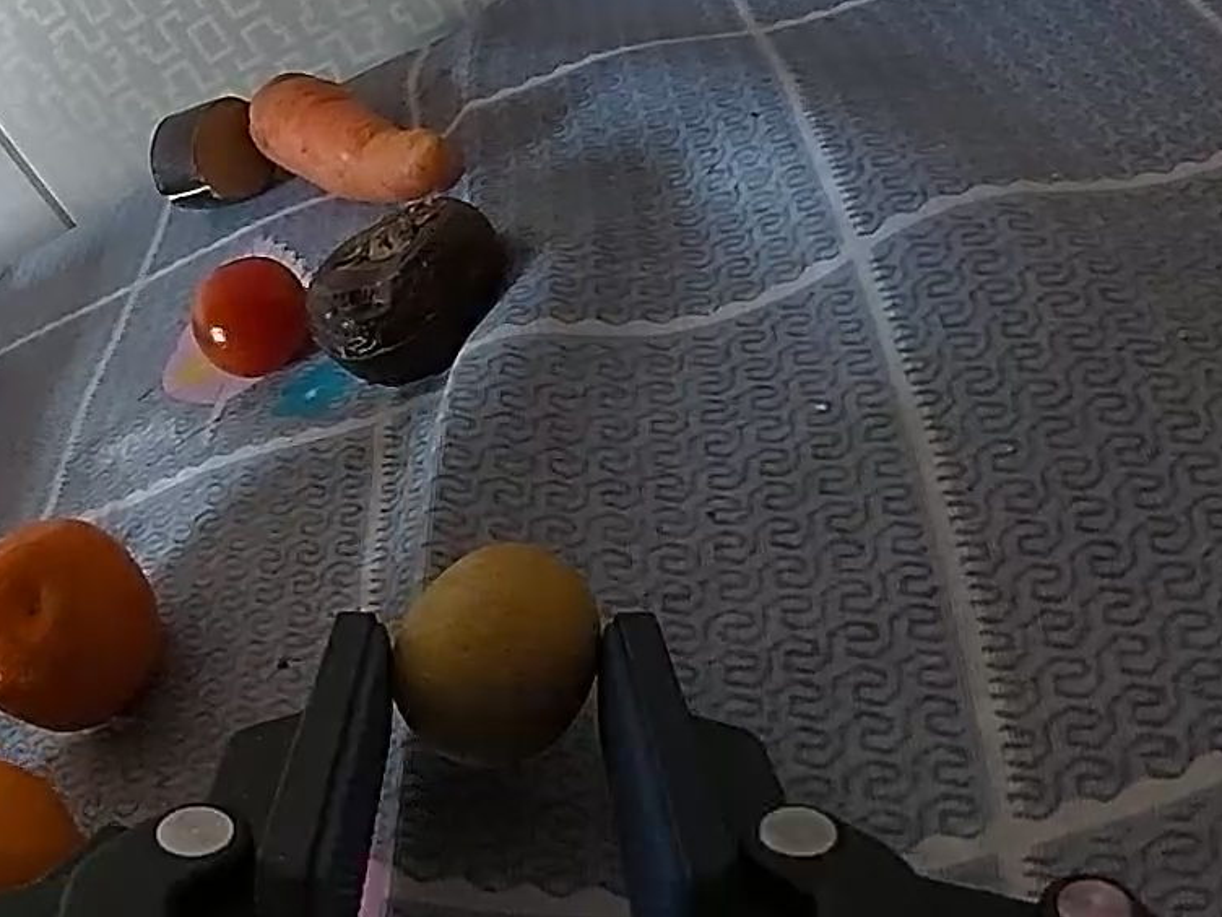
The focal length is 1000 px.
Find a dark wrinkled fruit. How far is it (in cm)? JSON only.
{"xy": [400, 291], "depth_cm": 19.7}
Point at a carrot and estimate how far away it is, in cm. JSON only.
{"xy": [311, 122], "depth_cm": 27.5}
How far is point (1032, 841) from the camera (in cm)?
9.5
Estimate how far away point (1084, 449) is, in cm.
12.7
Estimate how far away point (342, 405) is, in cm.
21.5
